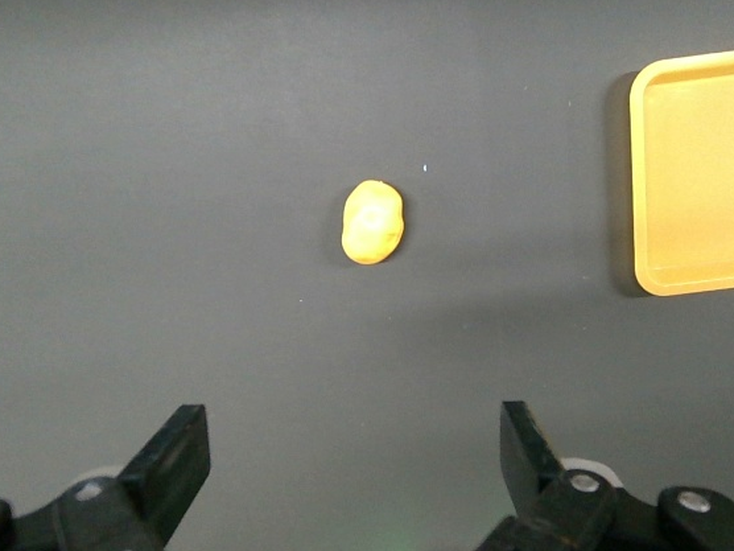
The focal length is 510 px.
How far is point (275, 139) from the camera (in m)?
0.59
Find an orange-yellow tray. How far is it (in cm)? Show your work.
Pixel: (720, 118)
Edge pixels: (717, 53), (724, 287)
Apparent size = √((724 - 717)² + (287 - 53)²) = 234 px
Physical size ≈ 26.3 cm
Distance from the camera = focal length × physical size / apparent size = 510 × 26.3 / 234 = 57.3 cm
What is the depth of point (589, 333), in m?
0.63
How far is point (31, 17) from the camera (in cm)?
56.4
